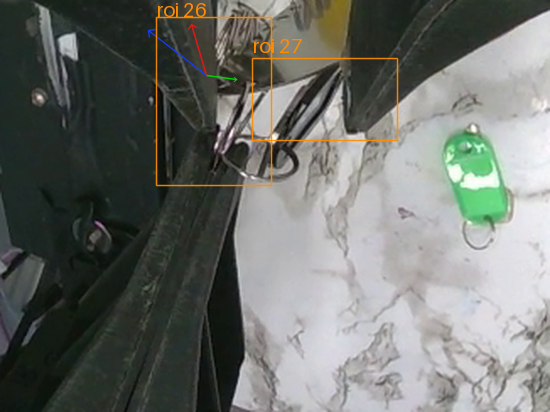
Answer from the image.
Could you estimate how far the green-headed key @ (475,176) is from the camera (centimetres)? 30.5 centimetres
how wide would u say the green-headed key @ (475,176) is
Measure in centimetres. 2.3 centimetres
